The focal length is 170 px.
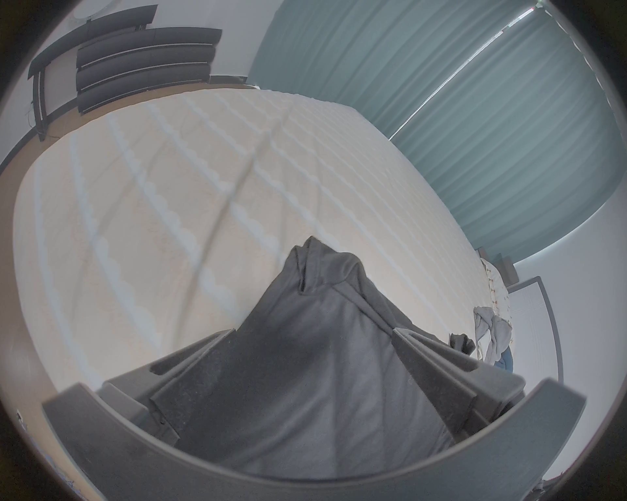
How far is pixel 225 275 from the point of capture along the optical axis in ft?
0.495

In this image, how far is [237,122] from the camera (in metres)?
0.259

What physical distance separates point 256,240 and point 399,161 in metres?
0.866

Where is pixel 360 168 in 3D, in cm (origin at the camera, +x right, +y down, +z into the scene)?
(12.7, -21.9, 41.5)

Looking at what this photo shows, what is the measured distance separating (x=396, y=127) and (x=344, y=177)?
1217 mm

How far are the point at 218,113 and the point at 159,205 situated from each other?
0.243 m

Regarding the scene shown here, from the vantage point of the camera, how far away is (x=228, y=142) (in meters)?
0.226

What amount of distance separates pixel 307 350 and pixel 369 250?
0.187 meters

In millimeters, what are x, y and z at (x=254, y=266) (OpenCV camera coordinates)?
(-60, 17, 169)

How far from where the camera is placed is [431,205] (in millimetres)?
683

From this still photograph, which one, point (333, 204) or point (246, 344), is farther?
point (333, 204)

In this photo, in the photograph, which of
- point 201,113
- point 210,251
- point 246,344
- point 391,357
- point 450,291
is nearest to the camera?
point 246,344

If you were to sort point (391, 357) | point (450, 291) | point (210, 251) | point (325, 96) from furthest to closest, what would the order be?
point (325, 96), point (450, 291), point (391, 357), point (210, 251)

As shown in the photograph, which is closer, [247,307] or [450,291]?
[247,307]

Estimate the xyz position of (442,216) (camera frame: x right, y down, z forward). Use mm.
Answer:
(680, -176, 738)

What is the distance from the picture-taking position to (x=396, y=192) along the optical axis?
474mm

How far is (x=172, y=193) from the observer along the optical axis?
0.499ft

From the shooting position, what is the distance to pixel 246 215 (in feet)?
0.623

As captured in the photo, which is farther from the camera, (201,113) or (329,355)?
(201,113)

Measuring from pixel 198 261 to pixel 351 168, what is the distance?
378 mm

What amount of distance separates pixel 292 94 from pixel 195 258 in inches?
27.00

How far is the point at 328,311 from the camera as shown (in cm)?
18.1

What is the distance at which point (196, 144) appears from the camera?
7.66 inches
